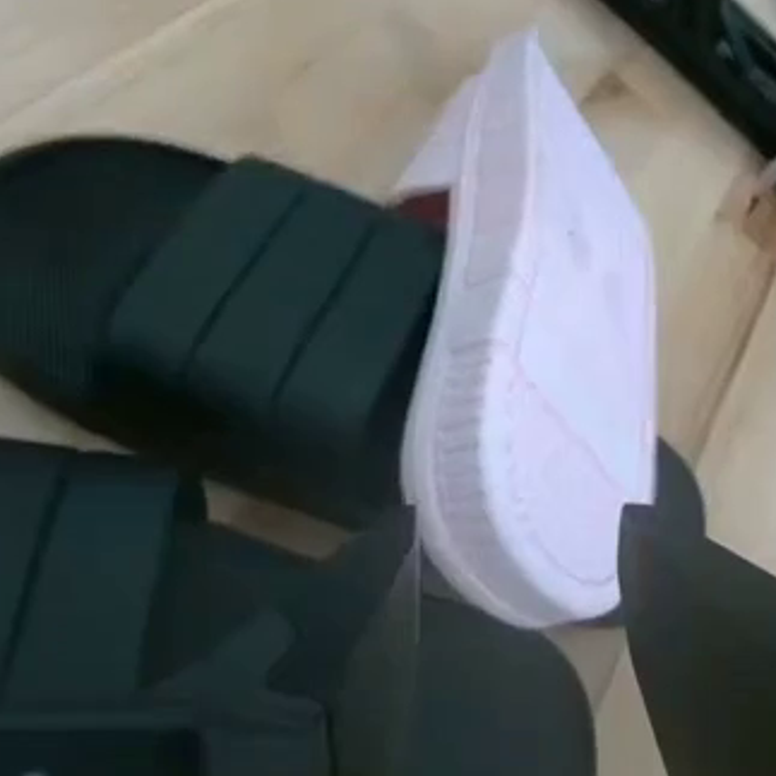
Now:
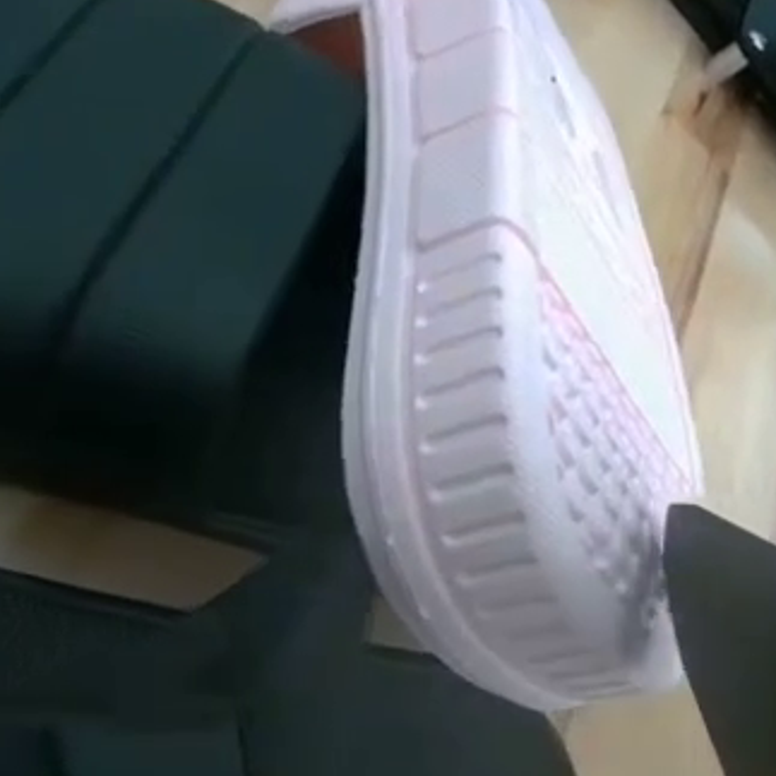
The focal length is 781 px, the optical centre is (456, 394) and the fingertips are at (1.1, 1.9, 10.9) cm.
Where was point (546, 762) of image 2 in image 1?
[555, 673]
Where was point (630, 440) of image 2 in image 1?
[586, 479]
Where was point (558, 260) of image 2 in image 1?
[536, 367]
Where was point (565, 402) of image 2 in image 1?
[528, 460]
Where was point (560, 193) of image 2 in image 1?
[557, 317]
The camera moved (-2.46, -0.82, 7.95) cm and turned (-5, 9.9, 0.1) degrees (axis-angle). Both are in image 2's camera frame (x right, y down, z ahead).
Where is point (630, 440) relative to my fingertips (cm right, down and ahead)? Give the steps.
Same point in image 1: (586, 479)
Lens distortion: small
With the camera's turn undone = (586, 479) rotated by (5, -9.9, -0.1) degrees = (450, 410)
Disparity in x = 450 - 630 = -180 px
Pixels from centre = 450 - 456 = -6 px
Depth = (focal length * move right - pixels from centre * move ahead) / disparity = (781 * (-2.46) - (-6) * 7.95) / (-180) = (-1921.26 - (-47.7)) / (-180) = -1873.56 / (-180) = 10.4 cm
Right of the camera = (x - centre x) * depth / focal length = (630 - 456) * 10.4 / 781 = 2.3 cm
Down from the camera = (y - centre y) * depth / focal length = (440 - 394) * 10.4 / 781 = 0.6 cm
From the fingertips = (right, down, depth) - fingertips = (2.3, 0.6, 10.4) - (1.1, 1.9, 10.9) = (1.2, -1.3, -0.5) cm
Would closing now pinch that exact spot? maybe
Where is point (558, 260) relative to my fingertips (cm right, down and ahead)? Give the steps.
Same point in image 1: (536, 367)
Lens distortion: small
With the camera's turn undone = (536, 367) rotated by (5, -9.9, -0.1) degrees = (401, 298)
Disparity in x = 401 - 558 = -157 px
Pixels from centre = 401 - 456 = -55 px
Depth = (focal length * move right - pixels from centre * move ahead) / disparity = (781 * (-2.46) - (-55) * 7.95) / (-157) = (-1921.26 - (-437.25)) / (-157) = -1484.01 / (-157) = 9.5 cm
Right of the camera = (x - centre x) * depth / focal length = (558 - 456) * 9.5 / 781 = 1.2 cm
Down from the camera = (y - centre y) * depth / focal length = (260 - 394) * 9.5 / 781 = -1.6 cm
From the fingertips = (right, down, depth) - fingertips = (1.2, -1.6, 9.5) - (1.1, 1.9, 10.9) = (0.1, -3.5, -1.4) cm
Would closing now pinch that exact spot? no
